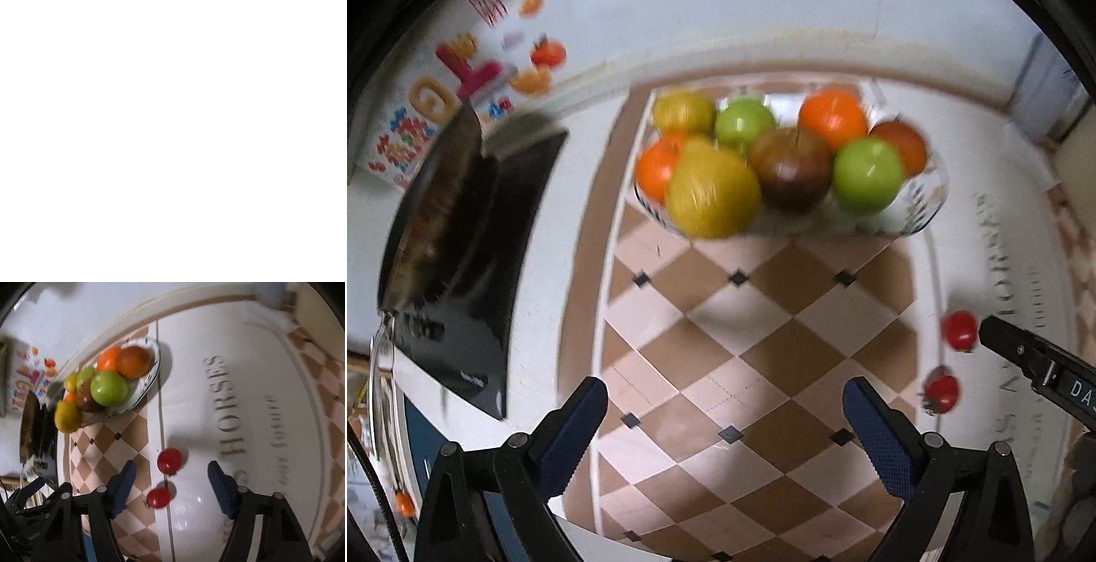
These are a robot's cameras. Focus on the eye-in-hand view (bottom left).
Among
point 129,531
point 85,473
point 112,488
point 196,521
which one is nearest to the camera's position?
point 112,488

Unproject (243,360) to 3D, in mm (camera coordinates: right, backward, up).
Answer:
(102, -152, 97)

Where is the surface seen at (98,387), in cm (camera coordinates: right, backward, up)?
(-10.2, -15.9, 5.7)

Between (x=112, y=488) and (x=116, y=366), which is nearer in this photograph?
(x=112, y=488)

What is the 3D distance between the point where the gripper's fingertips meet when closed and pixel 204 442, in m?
0.052

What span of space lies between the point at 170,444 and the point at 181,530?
123 mm

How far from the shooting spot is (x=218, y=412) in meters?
0.156

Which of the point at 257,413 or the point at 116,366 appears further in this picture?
the point at 116,366

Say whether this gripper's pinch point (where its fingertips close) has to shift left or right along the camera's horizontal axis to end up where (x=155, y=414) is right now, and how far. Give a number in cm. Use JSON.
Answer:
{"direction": "left", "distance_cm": 2.4}

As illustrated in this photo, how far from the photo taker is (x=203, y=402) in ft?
0.544

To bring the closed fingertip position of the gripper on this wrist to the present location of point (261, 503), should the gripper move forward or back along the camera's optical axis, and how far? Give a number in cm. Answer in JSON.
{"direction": "back", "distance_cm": 7.0}

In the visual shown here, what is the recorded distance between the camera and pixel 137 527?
169 mm

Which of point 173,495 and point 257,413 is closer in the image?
point 257,413

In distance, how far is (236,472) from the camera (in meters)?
0.135

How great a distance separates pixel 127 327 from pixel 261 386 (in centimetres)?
35.6

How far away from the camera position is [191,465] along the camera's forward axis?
0.158 metres

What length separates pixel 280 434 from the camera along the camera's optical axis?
0.120m

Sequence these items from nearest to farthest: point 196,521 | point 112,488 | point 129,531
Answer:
point 112,488
point 196,521
point 129,531

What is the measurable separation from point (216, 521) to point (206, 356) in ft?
0.756

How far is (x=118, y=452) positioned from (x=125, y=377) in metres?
0.121

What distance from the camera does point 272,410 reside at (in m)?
0.128

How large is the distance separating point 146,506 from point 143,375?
20.4 centimetres

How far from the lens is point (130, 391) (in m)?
0.207

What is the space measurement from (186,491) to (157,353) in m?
0.199

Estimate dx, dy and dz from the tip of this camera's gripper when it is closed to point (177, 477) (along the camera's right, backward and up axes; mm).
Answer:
(6, -33, -26)

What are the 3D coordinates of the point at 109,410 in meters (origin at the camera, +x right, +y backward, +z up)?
(-0.108, -0.214, 0.031)

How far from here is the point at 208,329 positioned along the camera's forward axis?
183 millimetres
